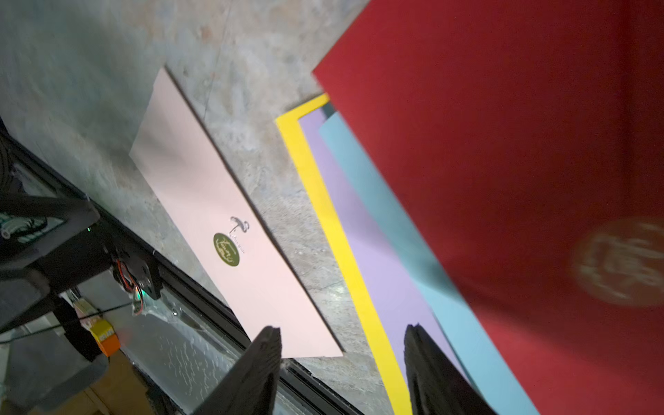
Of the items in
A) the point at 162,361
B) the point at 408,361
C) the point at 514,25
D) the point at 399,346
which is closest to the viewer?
the point at 514,25

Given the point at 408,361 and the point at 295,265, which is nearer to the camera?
the point at 408,361

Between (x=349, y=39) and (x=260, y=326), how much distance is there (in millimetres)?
222

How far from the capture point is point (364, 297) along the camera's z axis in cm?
14.5

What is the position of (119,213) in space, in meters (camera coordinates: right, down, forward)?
(-0.242, 0.009, 0.256)

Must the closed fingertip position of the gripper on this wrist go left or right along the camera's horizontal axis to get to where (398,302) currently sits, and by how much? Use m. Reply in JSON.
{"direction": "right", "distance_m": 0.034}

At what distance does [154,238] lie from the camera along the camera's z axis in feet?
0.798

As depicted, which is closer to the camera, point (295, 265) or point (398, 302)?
point (398, 302)

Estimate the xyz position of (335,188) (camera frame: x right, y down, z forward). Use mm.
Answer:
(-1, -8, 123)

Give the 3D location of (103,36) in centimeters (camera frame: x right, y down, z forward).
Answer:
(-15.5, -10.4, 15.3)

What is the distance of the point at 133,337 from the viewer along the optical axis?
1.508 feet

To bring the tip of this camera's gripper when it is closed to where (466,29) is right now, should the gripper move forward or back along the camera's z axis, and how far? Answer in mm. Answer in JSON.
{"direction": "back", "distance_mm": 20}

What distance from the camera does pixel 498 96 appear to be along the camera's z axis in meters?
0.078

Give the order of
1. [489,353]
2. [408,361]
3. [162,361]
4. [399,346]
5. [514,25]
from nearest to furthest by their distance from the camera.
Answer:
[514,25]
[408,361]
[489,353]
[399,346]
[162,361]

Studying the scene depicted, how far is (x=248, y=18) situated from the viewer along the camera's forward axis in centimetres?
10.7

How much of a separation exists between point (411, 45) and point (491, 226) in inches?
2.85

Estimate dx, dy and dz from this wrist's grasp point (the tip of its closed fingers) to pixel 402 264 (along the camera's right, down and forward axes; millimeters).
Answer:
(33, -22, 27)

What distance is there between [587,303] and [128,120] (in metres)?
0.290

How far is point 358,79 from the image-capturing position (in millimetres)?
94

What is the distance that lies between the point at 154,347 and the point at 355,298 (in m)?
0.473

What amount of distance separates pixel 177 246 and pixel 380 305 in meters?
0.204

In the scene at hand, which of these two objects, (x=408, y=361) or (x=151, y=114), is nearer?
(x=408, y=361)

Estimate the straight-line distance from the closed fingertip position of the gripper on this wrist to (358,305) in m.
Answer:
0.057

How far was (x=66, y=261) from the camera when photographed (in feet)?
0.927

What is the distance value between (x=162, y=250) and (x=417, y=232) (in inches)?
10.46

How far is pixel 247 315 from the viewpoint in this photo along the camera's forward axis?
218 millimetres

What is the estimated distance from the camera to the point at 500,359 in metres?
0.116
